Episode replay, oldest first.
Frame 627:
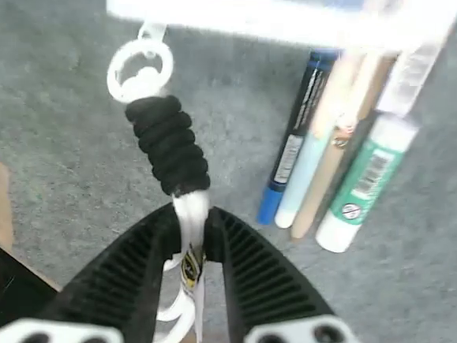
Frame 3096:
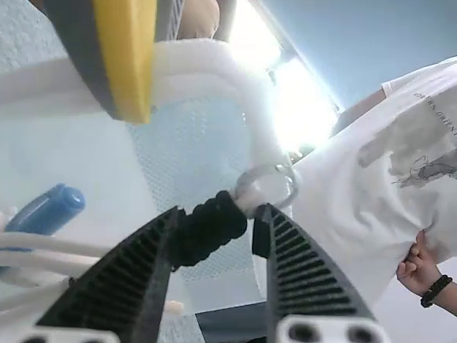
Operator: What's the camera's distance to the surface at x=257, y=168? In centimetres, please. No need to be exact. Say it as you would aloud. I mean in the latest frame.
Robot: Thirteen centimetres
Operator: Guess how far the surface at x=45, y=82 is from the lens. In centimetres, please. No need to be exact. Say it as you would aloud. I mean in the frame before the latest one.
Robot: Eighteen centimetres
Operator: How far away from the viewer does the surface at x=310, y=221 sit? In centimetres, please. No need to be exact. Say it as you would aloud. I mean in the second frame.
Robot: Seventy-seven centimetres
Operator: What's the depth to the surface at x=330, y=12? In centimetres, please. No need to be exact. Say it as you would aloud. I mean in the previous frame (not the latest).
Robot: Sixteen centimetres
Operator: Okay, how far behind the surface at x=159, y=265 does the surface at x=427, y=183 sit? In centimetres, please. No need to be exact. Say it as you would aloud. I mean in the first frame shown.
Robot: Ten centimetres
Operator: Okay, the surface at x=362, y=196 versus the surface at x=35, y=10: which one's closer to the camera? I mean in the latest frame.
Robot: The surface at x=35, y=10
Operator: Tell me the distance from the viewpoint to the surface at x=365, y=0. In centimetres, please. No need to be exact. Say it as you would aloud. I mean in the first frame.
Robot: Fifteen centimetres
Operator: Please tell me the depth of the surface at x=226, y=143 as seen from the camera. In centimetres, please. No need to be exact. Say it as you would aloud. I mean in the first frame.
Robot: Nineteen centimetres
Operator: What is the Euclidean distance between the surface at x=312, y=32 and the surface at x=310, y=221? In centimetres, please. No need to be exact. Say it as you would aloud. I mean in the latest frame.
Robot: One hundred sixty-one centimetres
